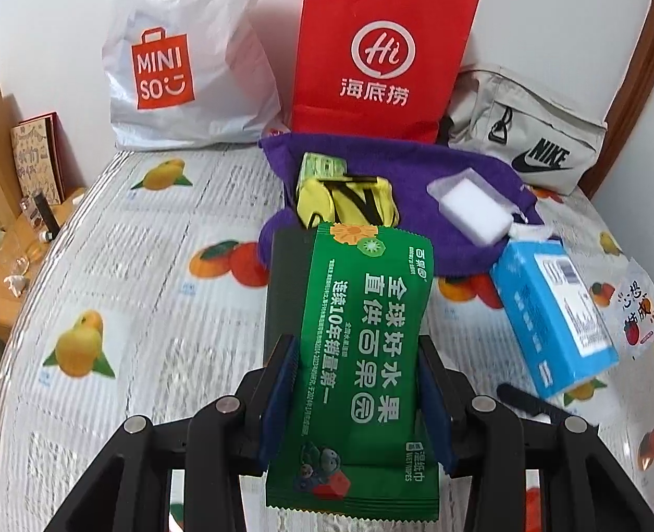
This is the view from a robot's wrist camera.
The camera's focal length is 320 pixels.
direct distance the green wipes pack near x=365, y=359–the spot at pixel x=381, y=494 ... 4.7cm
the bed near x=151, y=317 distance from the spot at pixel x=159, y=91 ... 26.7cm
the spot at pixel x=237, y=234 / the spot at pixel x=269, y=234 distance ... 6.0cm
